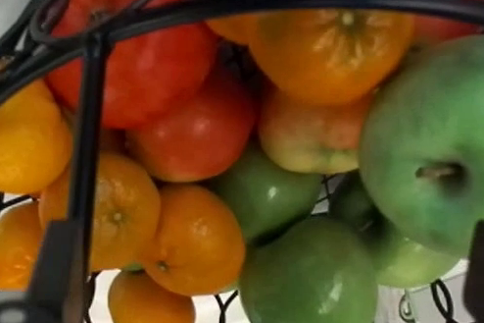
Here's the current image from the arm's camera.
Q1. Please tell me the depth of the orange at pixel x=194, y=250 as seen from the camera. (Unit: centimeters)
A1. It's 32.6 cm away.

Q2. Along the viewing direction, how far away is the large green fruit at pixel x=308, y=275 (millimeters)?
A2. Somewhere near 336 mm.

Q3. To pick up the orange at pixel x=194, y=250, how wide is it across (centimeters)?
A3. I'd estimate 4.4 cm.

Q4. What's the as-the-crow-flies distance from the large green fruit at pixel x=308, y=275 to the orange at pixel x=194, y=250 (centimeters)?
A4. Around 5.6 cm.

